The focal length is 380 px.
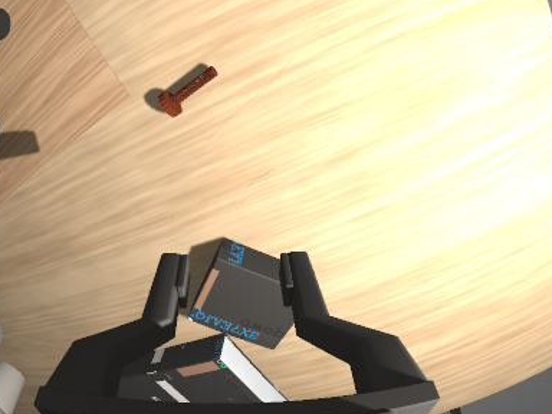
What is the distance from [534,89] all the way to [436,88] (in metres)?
0.086

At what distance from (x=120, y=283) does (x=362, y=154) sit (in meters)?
0.253

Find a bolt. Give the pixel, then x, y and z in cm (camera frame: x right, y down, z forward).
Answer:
(174, 99), at (-6.8, -7.1, 24.0)

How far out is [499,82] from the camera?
9.24 inches

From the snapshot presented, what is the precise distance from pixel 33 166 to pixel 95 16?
14.6 cm

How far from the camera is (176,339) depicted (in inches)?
14.85

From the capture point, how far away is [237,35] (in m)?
0.229

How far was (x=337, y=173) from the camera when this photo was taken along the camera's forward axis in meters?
0.275

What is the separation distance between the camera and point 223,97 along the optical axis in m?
0.251

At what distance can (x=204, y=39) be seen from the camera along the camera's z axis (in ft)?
0.759

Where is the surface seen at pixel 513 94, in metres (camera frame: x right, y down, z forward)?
(0.181, -0.077, 0.238)

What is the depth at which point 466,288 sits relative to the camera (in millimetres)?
327

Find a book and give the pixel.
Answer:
(197, 375)

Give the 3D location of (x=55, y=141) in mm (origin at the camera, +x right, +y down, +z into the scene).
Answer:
(-181, -50, 271)

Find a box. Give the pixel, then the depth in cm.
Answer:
[243,296], 29.9 cm

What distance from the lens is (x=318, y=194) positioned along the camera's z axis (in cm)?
28.4
